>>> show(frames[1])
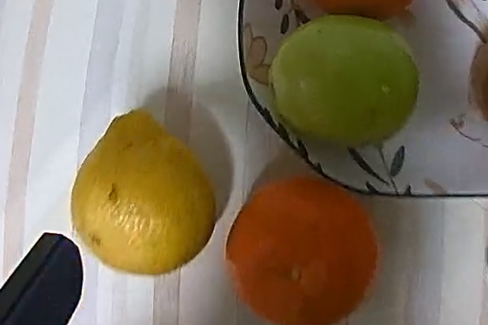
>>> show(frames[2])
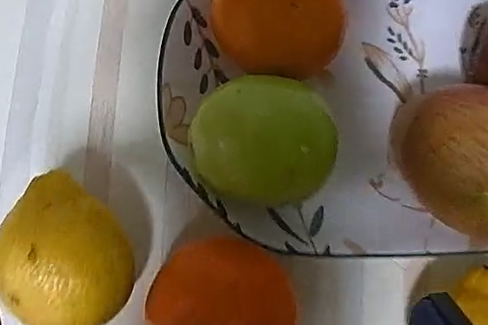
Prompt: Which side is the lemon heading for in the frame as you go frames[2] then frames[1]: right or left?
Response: right

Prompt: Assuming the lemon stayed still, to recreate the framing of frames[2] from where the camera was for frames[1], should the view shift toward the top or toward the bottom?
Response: toward the top

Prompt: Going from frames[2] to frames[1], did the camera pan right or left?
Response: left

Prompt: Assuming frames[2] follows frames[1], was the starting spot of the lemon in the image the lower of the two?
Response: no

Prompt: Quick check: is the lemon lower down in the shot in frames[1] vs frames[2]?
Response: no

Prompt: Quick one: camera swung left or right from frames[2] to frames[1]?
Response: left

